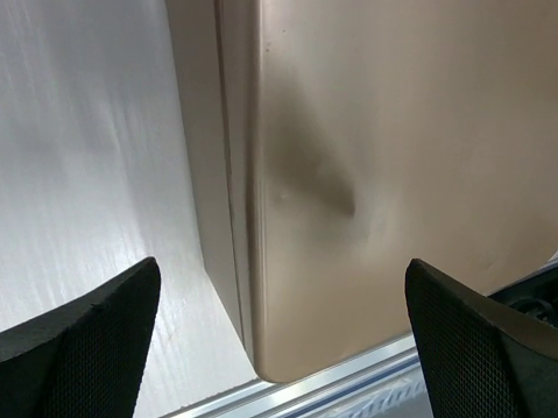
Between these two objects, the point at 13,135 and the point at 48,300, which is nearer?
the point at 13,135

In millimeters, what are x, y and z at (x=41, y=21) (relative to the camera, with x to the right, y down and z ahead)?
(-72, -57, 141)

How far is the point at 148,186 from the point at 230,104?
79 millimetres

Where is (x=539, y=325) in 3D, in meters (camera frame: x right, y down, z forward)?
(0.053, 0.024, 0.091)

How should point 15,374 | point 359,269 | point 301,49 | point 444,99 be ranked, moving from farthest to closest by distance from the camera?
point 359,269, point 444,99, point 301,49, point 15,374

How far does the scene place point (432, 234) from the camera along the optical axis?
6.89 inches

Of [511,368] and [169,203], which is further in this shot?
[169,203]

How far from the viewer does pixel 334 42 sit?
4.32 inches

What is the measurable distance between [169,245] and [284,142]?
0.11 m

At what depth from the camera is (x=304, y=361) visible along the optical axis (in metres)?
0.19

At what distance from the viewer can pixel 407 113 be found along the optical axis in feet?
0.43

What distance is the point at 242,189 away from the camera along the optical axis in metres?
0.13

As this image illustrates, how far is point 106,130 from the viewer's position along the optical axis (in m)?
0.17

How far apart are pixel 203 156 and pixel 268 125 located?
0.05m

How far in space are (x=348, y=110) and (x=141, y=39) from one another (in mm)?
79

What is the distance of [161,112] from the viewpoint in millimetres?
173

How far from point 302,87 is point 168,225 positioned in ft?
0.37

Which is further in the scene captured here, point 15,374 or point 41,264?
point 41,264

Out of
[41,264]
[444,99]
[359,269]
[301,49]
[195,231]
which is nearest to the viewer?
[301,49]

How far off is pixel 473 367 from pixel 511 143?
0.325 feet

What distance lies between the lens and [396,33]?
11.6cm

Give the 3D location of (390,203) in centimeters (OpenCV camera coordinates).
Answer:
(3.7, -0.2, 15.2)

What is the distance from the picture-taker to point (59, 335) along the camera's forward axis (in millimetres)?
86
